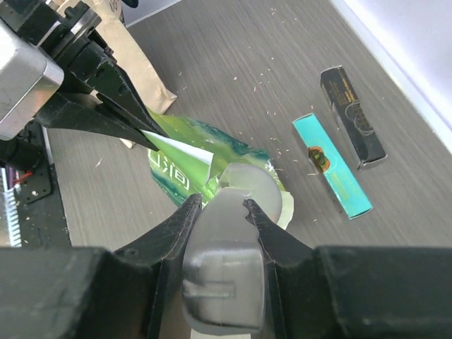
How wide is the teal box, so I know how far to open the claw? I need it in mm. A rough figure will do. Spell it out. Answer: Thirty-nine millimetres.
What's the biggest dimension of the teal box? I need it in mm. A rough figure will do. Spell it out. Answer: One hundred eighty-seven millimetres.
